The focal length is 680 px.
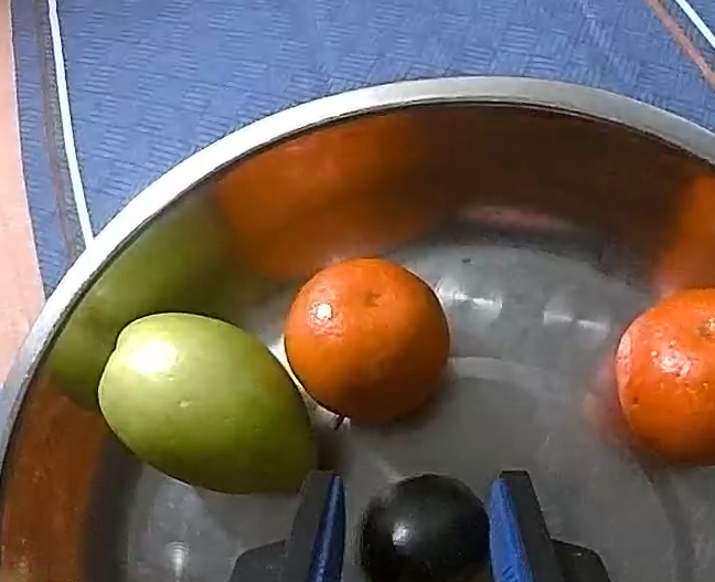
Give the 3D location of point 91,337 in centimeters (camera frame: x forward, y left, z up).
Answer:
(15.8, 6.6, -1.1)

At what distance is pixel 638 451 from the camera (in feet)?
0.487

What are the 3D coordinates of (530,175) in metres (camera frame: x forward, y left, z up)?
(0.157, -0.041, 0.028)

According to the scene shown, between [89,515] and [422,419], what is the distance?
0.090 metres

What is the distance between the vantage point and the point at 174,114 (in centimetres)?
20.5

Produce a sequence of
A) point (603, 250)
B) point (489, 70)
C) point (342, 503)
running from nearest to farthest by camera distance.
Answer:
point (342, 503) → point (603, 250) → point (489, 70)

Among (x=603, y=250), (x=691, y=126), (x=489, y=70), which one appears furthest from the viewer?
(x=489, y=70)

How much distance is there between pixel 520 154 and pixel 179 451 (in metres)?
0.103

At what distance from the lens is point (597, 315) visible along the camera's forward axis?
15.9 centimetres

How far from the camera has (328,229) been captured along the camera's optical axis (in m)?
0.170

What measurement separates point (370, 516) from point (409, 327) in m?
0.040

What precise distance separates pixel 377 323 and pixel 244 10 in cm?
13.2

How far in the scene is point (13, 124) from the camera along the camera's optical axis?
8.64 inches

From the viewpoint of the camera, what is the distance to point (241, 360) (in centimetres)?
14.2

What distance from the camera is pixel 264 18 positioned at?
21.0 cm

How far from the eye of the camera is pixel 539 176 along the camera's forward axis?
0.513ft

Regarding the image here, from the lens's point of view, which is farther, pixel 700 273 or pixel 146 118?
pixel 146 118

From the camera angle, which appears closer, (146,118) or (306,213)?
(306,213)

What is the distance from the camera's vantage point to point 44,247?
200 millimetres

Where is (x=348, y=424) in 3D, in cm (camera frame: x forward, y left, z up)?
(16.4, 0.2, -3.3)

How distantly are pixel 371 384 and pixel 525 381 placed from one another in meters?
0.042

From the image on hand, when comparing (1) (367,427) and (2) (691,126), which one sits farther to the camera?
(1) (367,427)

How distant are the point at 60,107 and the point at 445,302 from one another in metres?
0.152
